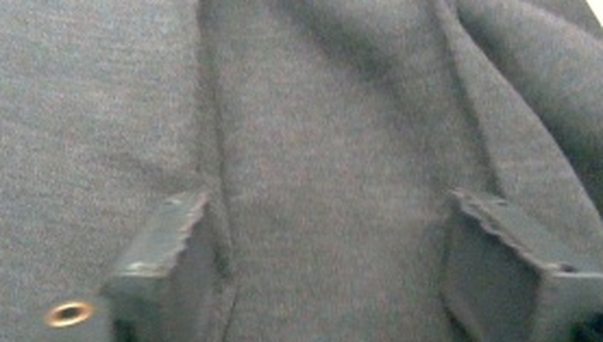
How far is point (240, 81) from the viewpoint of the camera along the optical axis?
0.112 m

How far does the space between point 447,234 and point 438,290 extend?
11 mm

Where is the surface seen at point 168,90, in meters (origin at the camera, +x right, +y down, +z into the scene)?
(-0.030, -0.018, 0.106)

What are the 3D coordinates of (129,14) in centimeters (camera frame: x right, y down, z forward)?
(-4.4, -4.0, 12.1)

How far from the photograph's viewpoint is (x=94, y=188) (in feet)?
0.312

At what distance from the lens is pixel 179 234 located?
0.239ft

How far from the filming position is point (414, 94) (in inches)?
4.25

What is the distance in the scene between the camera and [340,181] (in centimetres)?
9.9

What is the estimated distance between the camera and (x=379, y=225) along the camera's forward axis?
0.094m

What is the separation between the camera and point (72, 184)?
0.313 feet

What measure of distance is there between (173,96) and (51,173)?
30 millimetres

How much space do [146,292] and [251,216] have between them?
3.5cm

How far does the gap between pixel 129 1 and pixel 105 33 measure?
13 mm

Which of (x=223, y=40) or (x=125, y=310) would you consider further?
(x=223, y=40)

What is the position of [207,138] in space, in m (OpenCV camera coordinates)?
(-0.020, -0.007, 0.102)

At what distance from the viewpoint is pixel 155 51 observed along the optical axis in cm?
11.3

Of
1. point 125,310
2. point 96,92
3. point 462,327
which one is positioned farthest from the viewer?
point 96,92

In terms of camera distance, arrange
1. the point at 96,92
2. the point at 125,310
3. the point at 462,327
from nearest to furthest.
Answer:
the point at 125,310 < the point at 462,327 < the point at 96,92

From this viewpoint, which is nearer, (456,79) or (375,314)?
(375,314)

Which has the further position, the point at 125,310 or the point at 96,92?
the point at 96,92

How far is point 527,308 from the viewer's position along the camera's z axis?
64 millimetres

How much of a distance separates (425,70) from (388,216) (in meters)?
0.037
